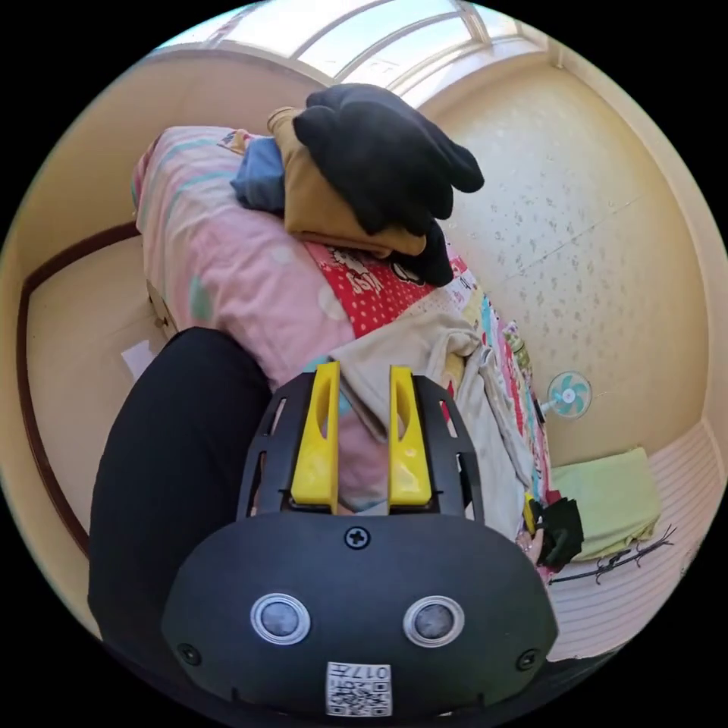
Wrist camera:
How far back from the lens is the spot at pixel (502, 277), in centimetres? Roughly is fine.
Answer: 139 cm
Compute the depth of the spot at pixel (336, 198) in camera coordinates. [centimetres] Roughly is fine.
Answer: 24 cm
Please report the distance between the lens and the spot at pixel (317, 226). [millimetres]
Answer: 245 mm
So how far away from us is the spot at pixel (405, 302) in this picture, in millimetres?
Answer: 402 mm
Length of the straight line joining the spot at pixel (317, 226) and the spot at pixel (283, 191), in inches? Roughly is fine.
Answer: 3 in
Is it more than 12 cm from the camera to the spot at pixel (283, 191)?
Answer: yes
